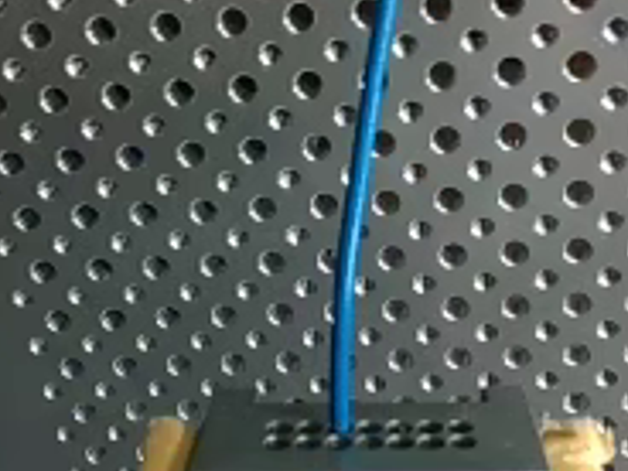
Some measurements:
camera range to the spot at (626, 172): 31.1 cm
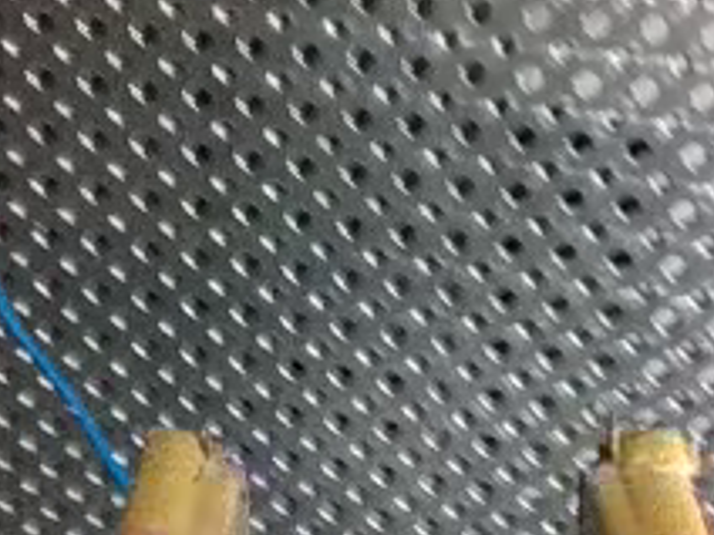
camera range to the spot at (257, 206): 38.8 cm
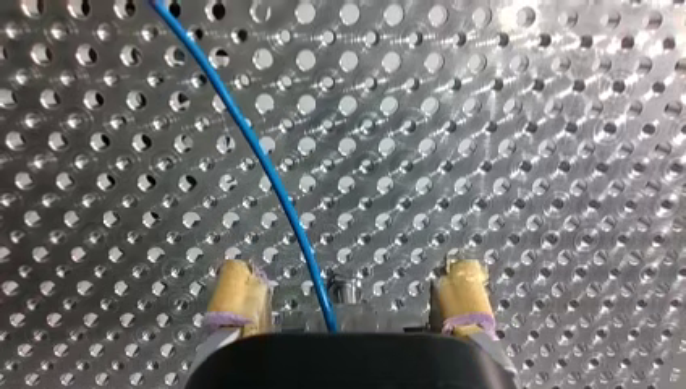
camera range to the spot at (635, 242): 26.3 cm
